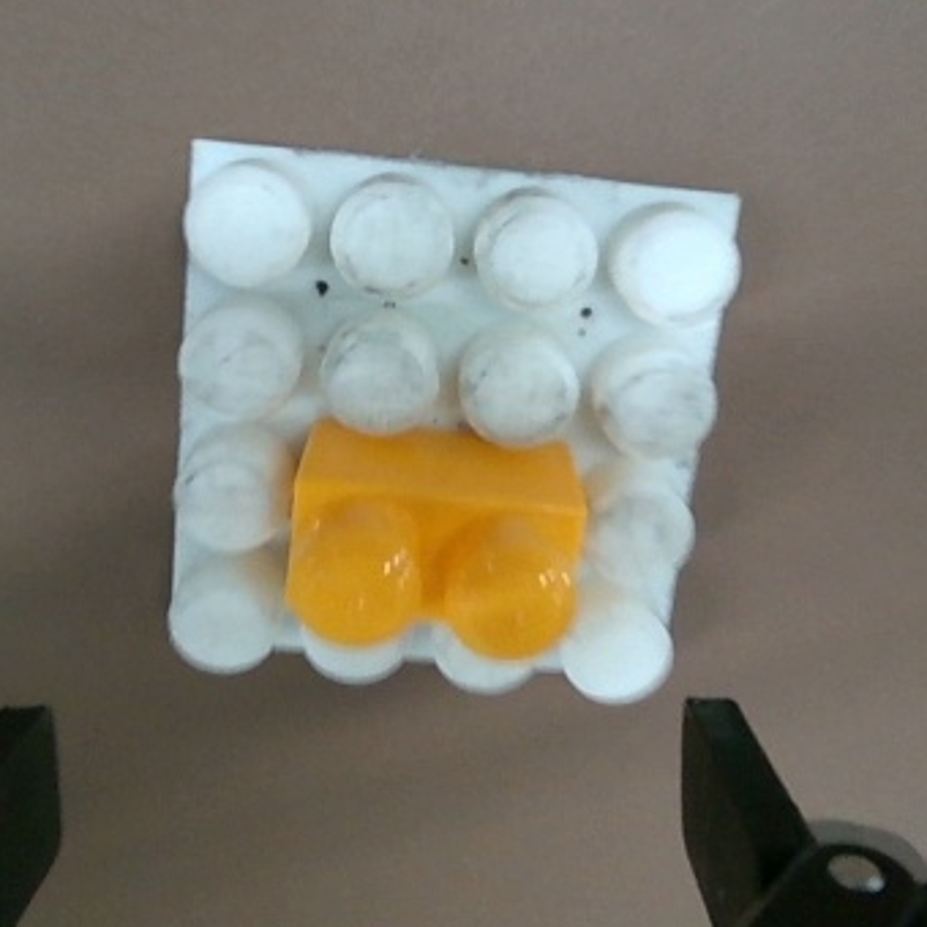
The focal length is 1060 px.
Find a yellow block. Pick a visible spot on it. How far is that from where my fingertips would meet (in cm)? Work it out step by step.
Where the fingertips would meet: at (375, 722), depth ≈ 16.4 cm
Yellow block: at (418, 527), depth ≈ 21.1 cm
Ahead = object depth − fingertip depth = 21.1 − 16.4 = 4.7 cm
Right of the fingertips ≈ 0.6 cm
Down from the fingertips ≈ -2.1 cm
Total distance = √(ahead² + right² + down²) = √(4.7² + 0.6² + (-2.1)²) = 5.2 cm
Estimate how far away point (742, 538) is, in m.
0.261
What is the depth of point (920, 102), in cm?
23.6
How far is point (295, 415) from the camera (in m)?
0.242
